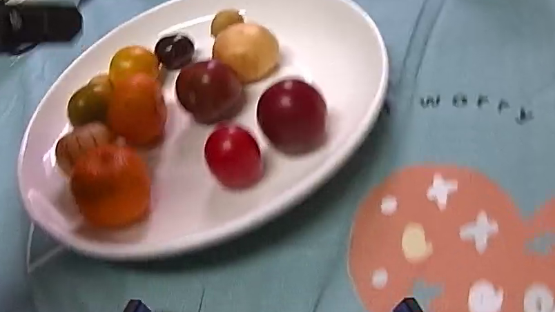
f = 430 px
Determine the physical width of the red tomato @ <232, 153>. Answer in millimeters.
28
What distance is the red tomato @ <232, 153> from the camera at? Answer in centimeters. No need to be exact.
21
